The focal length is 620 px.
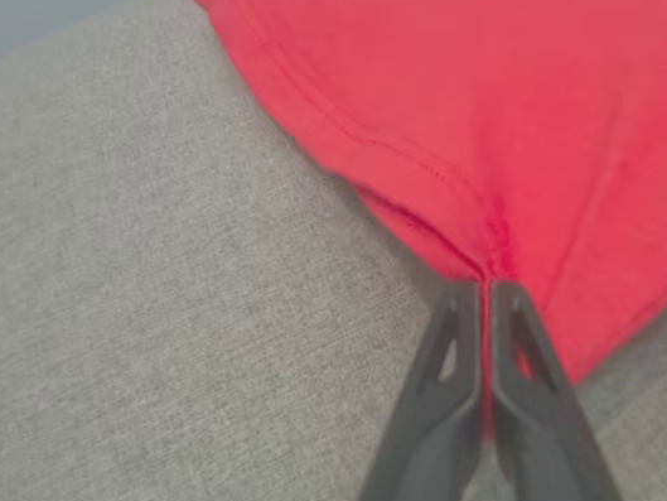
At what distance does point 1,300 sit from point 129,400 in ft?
0.199

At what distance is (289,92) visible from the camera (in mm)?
198

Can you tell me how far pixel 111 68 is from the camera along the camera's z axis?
0.888 ft

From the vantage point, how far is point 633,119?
13.7 cm

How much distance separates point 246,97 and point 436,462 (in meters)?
0.179

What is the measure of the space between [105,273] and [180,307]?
30 millimetres

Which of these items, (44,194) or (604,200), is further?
(44,194)

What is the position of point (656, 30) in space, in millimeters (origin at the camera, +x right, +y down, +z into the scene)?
(87, -60, 154)

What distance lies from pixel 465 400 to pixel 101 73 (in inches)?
9.36

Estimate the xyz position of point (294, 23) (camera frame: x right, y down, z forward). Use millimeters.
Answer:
(-13, -75, 213)

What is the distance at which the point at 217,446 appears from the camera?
16.0cm

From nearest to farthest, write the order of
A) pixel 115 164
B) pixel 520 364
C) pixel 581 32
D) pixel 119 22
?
pixel 520 364 < pixel 581 32 < pixel 115 164 < pixel 119 22

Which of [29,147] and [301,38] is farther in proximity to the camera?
[29,147]

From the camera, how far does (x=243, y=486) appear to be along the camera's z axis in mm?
153

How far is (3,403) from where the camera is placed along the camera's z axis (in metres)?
0.186

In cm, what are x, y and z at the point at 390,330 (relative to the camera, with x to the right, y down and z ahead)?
(1.4, 2.0, 16.0)

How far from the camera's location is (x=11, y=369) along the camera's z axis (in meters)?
0.192

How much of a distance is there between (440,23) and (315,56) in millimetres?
40

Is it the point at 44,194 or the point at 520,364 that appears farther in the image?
the point at 44,194

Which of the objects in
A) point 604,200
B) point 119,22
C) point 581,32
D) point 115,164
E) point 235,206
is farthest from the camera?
point 119,22

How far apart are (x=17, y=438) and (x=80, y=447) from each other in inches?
0.73

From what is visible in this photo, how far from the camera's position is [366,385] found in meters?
0.155

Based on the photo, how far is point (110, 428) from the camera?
0.171m
